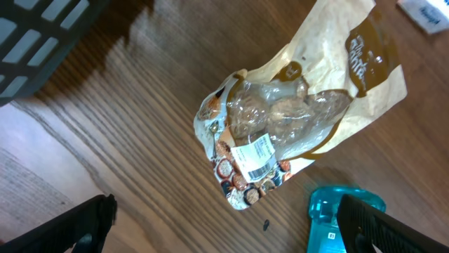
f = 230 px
Question: In the frame, are the gripper jaws left or right of the snack bag at x=284, y=109?
Answer: left

Question: To get the white barcode sticker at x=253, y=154 onto the snack bag at x=284, y=109, is the required image direction down or up?
Answer: up

Question: Along the horizontal axis, is the white barcode sticker left of the end effector? Reply YES or NO.
Answer: NO

